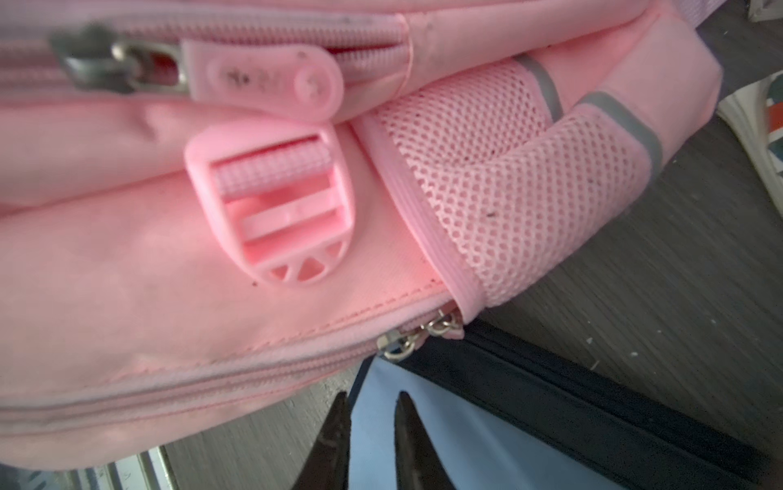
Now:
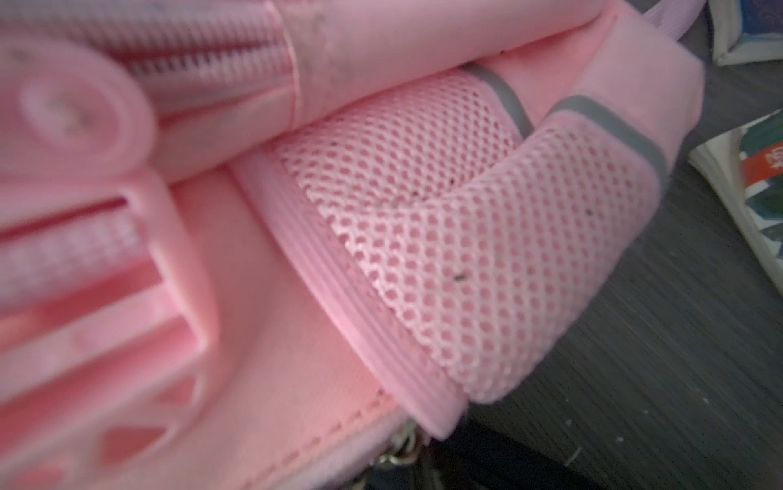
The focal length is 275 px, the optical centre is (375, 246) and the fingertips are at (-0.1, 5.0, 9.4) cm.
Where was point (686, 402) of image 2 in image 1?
[696, 323]
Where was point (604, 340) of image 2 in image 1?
[625, 271]
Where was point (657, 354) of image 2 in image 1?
[673, 283]
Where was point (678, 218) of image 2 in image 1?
[702, 164]
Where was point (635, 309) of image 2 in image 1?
[655, 245]
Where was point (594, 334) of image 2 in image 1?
[617, 266]
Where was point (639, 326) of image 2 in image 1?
[658, 259]
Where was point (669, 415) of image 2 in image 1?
[679, 333]
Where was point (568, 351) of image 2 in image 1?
[592, 281]
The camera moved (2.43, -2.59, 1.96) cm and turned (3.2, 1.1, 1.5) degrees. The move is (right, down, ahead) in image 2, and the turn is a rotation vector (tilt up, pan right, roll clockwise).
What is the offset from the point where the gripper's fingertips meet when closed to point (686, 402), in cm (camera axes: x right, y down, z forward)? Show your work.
Match in image 1: (696, 323)
Lens distortion: small
Corrected for the turn = (696, 323) rotated by (-3.2, -1.1, -1.5) degrees = (691, 330)
Shift in y = 330 - 402 = -72 px
Pixels from centre = 330 - 246 = 84 px
Depth = (focal length * move down - pixels from centre * move ahead) / shift = (275 * (-2.59) - 84 * 1.96) / (-72) = (-712.25 - 164.64) / (-72) = -876.89 / (-72) = 12.2 cm
Right of the camera ~ 13.9 cm
Down from the camera ~ 6.5 cm
Offset = (right, down, depth) - fingertips = (13.9, 6.5, 12.2) - (-0.1, 5.0, 9.4) = (14.0, 1.5, 2.8) cm
Between the fingers? no
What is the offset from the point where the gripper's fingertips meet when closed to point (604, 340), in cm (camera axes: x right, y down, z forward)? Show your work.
Match in image 1: (625, 271)
Lens distortion: small
Corrected for the turn = (625, 271) rotated by (-3.2, -1.1, -1.5) degrees = (618, 280)
Shift in y = 280 - 340 = -60 px
Pixels from centre = 280 - 246 = 34 px
Depth = (focal length * move down - pixels from centre * move ahead) / shift = (275 * (-2.59) - 34 * 1.96) / (-60) = (-712.25 - 66.64) / (-60) = -778.89 / (-60) = 13.0 cm
Right of the camera ~ 10.9 cm
Down from the camera ~ 4.1 cm
Offset = (right, down, depth) - fingertips = (10.9, 4.1, 13.0) - (-0.1, 5.0, 9.4) = (11.0, -0.9, 3.6) cm
Between the fingers? no
